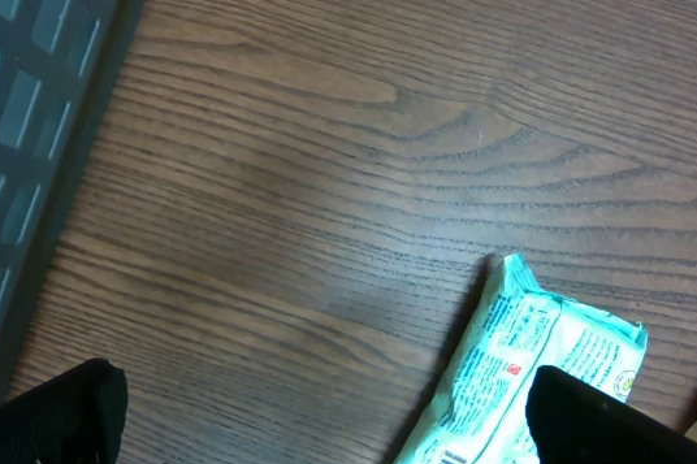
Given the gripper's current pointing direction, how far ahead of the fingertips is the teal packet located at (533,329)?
approximately 7.4 cm

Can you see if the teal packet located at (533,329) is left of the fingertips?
no

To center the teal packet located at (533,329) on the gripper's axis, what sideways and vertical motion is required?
9.2 cm to the right, 4.4 cm down

